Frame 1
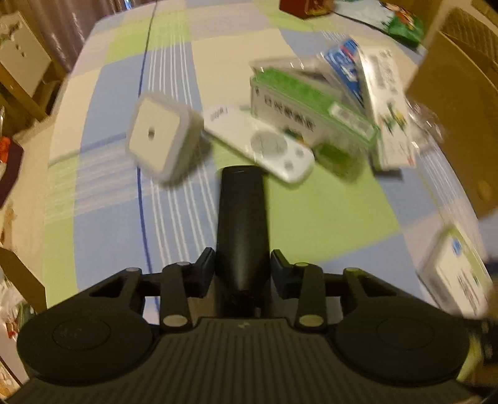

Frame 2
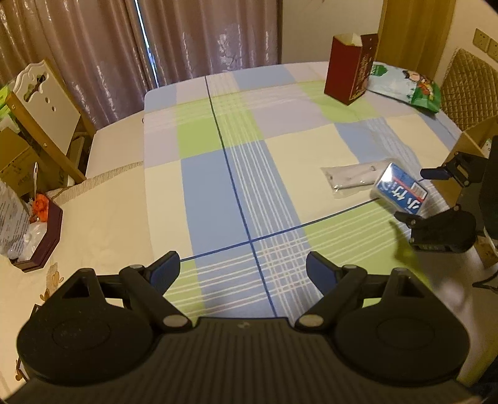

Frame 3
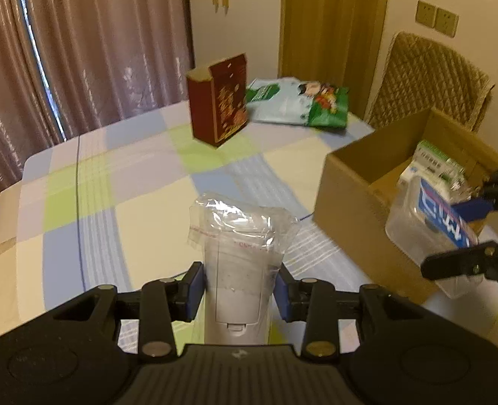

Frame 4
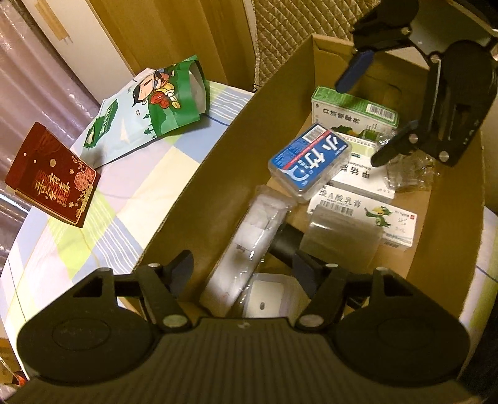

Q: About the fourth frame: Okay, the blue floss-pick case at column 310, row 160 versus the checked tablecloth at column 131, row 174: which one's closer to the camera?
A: blue floss-pick case
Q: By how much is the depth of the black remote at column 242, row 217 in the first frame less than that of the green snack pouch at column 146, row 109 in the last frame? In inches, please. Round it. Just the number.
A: 7
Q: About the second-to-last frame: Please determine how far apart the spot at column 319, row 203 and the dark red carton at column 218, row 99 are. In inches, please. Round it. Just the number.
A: 10
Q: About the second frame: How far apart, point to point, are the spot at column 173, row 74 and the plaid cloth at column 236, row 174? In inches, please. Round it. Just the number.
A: 48
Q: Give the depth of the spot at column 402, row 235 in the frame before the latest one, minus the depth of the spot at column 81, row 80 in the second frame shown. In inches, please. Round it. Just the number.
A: -32
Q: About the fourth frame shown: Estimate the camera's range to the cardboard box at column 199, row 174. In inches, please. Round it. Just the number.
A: 6
